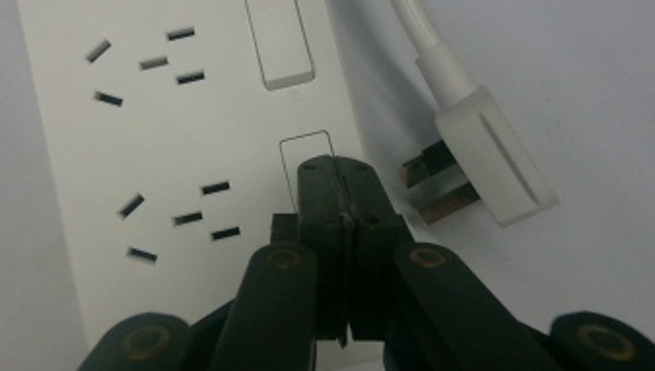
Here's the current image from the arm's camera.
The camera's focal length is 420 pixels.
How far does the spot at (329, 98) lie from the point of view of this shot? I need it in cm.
11.5 centimetres.
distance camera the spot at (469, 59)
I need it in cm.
14.3 centimetres.
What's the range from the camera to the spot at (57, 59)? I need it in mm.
110 millimetres.
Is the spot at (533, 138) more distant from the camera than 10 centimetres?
Yes.
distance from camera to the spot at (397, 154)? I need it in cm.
14.1 centimetres.
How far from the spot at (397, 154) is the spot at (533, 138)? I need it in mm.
46 millimetres.
